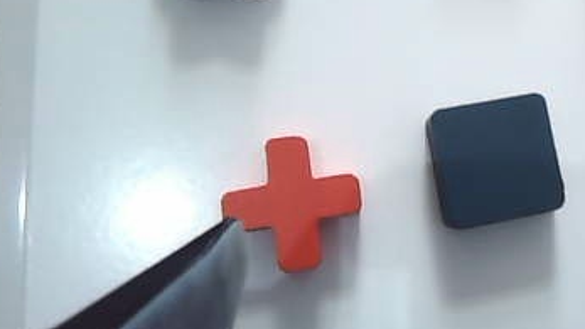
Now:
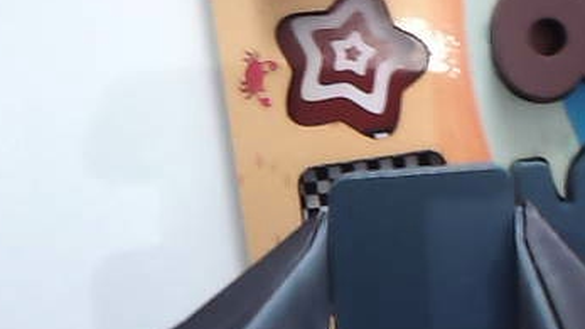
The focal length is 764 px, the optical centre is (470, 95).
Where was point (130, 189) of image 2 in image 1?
out of view
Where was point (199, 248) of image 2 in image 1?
out of view
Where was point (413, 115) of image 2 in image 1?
out of view
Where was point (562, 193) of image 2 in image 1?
out of view
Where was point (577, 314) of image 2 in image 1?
on the gripper
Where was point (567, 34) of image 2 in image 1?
out of view
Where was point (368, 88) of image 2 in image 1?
out of view
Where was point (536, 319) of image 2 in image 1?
on the gripper
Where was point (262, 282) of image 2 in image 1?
on the gripper
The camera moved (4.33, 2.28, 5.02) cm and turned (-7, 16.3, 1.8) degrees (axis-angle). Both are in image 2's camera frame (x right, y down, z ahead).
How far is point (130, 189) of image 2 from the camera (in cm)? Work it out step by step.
In image 1: out of view, so can't triangulate
Estimated depth ≈ 17.7 cm
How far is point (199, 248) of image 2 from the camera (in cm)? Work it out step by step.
In image 1: out of view, so can't triangulate
Estimated depth ≈ 18.0 cm
